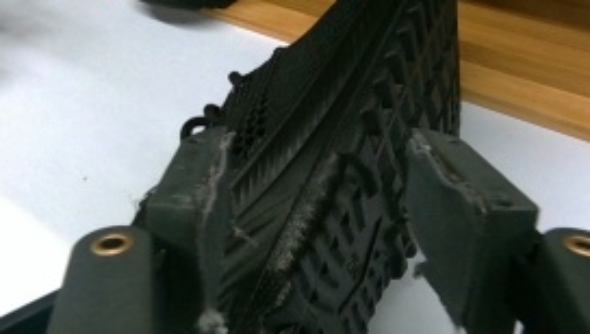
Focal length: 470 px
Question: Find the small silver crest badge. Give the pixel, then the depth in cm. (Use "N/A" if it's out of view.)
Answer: N/A

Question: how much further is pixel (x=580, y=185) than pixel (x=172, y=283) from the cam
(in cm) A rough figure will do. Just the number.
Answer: 15

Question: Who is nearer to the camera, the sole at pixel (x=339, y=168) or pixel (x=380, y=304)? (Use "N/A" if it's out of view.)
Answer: sole at pixel (x=339, y=168)

